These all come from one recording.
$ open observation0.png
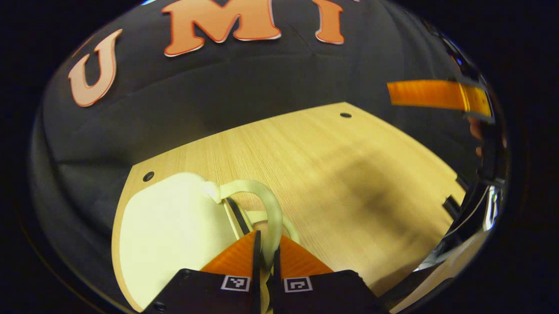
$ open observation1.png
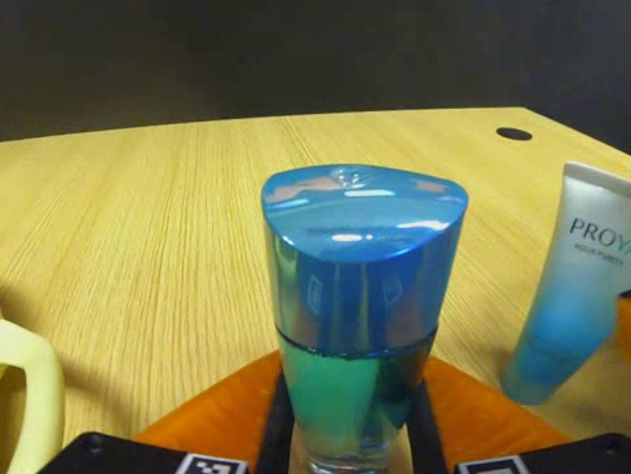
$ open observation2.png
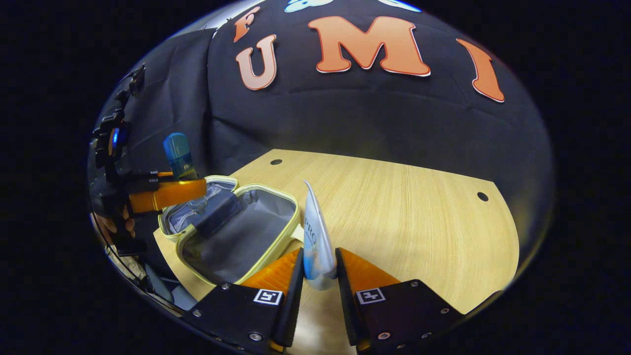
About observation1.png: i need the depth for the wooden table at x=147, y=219 13.8in
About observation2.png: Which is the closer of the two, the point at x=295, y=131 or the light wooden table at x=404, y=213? the light wooden table at x=404, y=213
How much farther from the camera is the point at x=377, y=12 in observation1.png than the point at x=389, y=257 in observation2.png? 9.3in
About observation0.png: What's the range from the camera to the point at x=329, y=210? 12.2in
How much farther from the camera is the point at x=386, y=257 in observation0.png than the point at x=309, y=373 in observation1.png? 3.9in
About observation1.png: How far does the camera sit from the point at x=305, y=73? 21.4in
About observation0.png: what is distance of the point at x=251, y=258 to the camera 3.6in
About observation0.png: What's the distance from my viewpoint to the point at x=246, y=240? 4.8in
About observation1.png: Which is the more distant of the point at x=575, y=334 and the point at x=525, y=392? the point at x=525, y=392
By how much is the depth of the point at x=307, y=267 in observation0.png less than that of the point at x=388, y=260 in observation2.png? 6.9in
